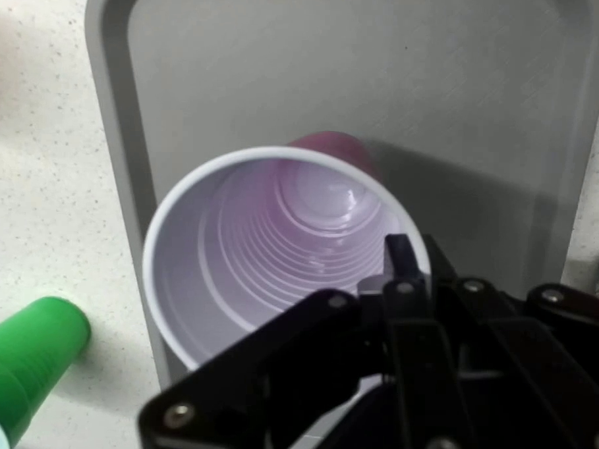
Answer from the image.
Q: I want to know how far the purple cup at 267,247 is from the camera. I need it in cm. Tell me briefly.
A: The camera is separated from the purple cup at 267,247 by 22.8 centimeters.
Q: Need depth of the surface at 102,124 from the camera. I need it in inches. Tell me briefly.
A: The surface at 102,124 lies at roughly 12.9 inches from the camera.
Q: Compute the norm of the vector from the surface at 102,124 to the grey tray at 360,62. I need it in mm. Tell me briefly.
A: The surface at 102,124 and the grey tray at 360,62 are 176 millimeters apart.
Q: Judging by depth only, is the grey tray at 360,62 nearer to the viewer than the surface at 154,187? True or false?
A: True
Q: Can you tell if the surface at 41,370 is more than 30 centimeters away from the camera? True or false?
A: True
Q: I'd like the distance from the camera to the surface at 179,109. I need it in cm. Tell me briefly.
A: From where the picture was taken, the surface at 179,109 is about 32.8 centimeters away.
